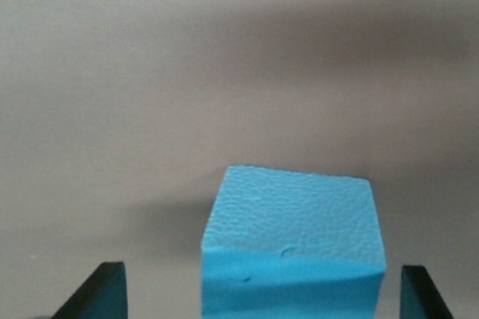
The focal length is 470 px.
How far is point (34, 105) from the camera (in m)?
0.193
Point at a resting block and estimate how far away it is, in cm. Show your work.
Position in the image: (293, 264)
Edge pixels: (202, 278), (380, 286)
Size in pixels = √((380 - 202)² + (286 - 278)²) = 178 px
Actual size ≈ 5.6 cm
Distance from the camera = focal length · actual size / size in pixels = 470 · 5.6 / 178 = 14.8 cm
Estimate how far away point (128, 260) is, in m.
0.215
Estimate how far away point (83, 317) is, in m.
0.120
